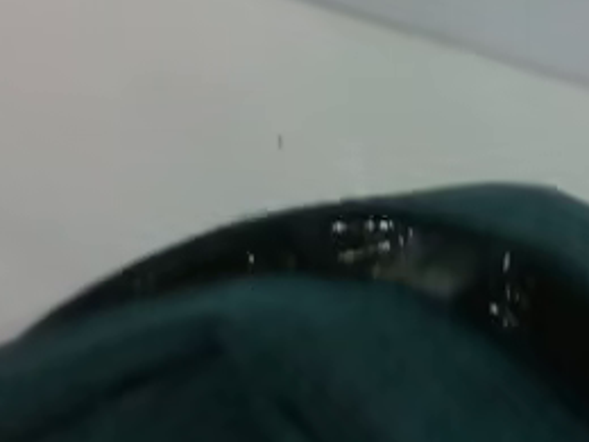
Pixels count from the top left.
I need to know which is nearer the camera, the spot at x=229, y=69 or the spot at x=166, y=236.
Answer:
The spot at x=166, y=236.
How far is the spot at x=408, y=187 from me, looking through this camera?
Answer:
50.4 centimetres.
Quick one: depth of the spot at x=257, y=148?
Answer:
45.2 centimetres.
